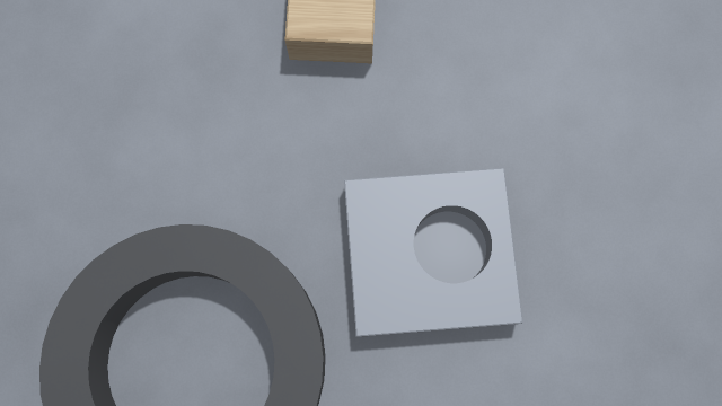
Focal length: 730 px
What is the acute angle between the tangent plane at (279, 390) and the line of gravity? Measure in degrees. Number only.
90

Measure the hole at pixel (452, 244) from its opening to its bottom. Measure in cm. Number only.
1.4

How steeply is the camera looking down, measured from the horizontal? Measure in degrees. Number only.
79

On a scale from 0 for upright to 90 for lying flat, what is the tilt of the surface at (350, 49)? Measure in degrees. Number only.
0

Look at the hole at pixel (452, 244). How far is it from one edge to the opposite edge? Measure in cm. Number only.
3.4

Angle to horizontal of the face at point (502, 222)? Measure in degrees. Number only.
0

